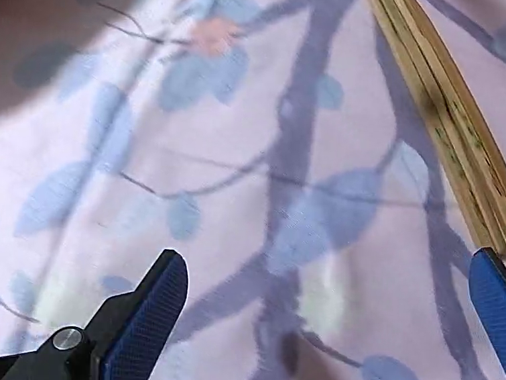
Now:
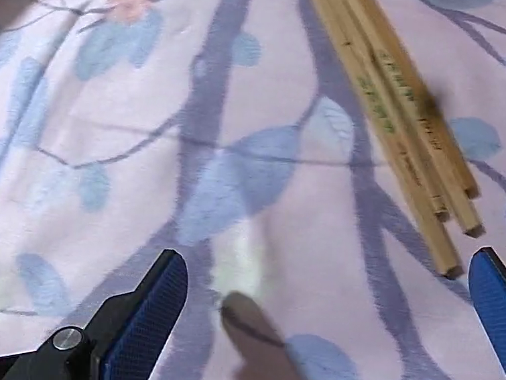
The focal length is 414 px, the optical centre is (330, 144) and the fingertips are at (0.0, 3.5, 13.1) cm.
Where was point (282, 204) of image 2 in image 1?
[365, 240]
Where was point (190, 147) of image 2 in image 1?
[278, 184]
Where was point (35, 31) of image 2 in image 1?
[112, 57]
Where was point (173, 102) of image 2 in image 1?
[261, 140]
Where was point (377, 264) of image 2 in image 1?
[445, 296]
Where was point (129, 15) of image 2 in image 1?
[212, 49]
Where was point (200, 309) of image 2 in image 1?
[287, 331]
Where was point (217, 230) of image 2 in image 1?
[305, 262]
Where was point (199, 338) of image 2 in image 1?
[284, 357]
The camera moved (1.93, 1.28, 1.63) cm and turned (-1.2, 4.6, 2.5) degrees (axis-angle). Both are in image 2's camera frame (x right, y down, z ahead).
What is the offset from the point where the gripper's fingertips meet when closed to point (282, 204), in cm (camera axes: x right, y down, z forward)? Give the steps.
Same point in image 1: (365, 240)
Lens distortion: small
Without the rotation = (365, 240) rotated by (1.2, -4.6, -2.5) degrees = (336, 230)
Shift in x = 336 − 282 = 54 px
Pixels from centre = 336 − 330 = 6 px
Depth = (focal length × move right − pixels from centre × move ahead) ÷ shift = (414 × 1.93 − 6 × 1.63) ÷ 54 = (799.02 − 9.78) ÷ 54 = 789.24 ÷ 54 = 14.6 cm
Right of the camera = (x − centre x) × depth ÷ focal length = (282 − 330) × 14.6 ÷ 414 = -1.7 cm
Down from the camera = (y − centre y) × depth ÷ focal length = (204 − 144) × 14.6 ÷ 414 = 2.1 cm
Offset = (right, down, depth) − fingertips = (-1.7, 2.1, 14.6) − (0.0, 3.5, 13.1) = (-1.7, -1.4, 1.5) cm
Between the fingers? no
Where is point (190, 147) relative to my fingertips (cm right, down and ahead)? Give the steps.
Same point in image 1: (278, 184)
Lens distortion: too large to triangulate
Estimated depth ≈ 14.9 cm
Right of the camera ≈ -5.3 cm
Down from the camera ≈ 0.1 cm
Offset = (right, down, depth) − fingertips = (-5.3, 0.1, 14.9) − (0.0, 3.5, 13.1) = (-5.3, -3.4, 1.8) cm
Between the fingers? no
